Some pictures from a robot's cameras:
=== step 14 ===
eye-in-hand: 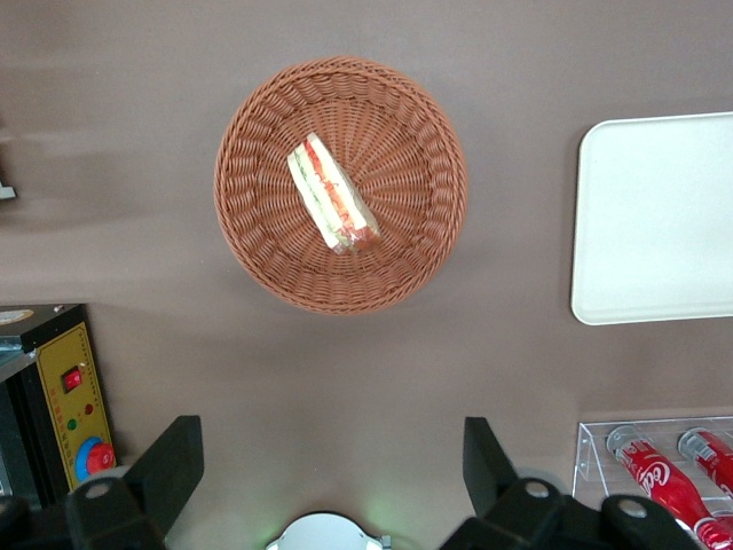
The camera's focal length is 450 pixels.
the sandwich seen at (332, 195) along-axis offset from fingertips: 12.8 in
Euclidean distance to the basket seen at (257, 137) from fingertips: 17.3 in
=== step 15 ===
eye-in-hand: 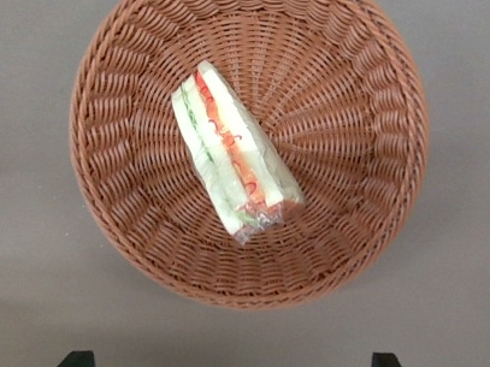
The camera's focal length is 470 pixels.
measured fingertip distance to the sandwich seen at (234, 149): 7.9 in
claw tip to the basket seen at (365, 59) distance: 11.4 in
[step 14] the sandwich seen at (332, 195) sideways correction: 1.0 in to the left
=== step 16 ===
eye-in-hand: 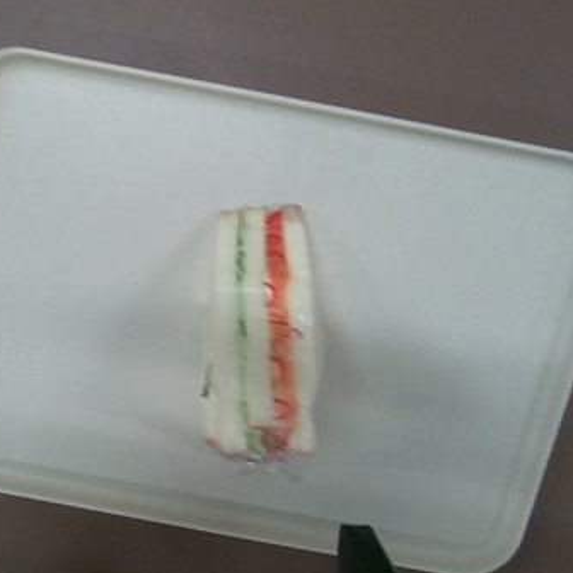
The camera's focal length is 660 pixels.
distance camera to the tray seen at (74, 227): 15.4 in
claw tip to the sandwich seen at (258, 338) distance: 7.3 in
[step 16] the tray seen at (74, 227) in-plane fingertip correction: 2.3 in to the left, 2.7 in up
